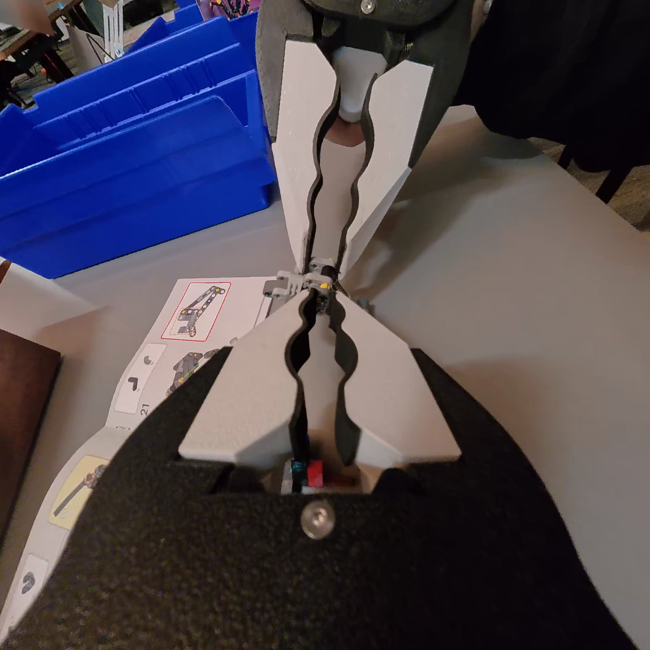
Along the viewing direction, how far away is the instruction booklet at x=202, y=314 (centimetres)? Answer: 24
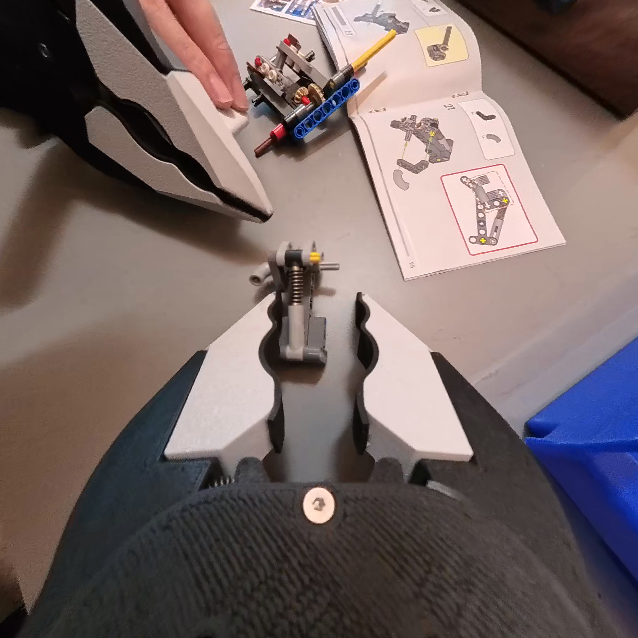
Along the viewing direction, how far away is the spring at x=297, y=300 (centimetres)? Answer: 13
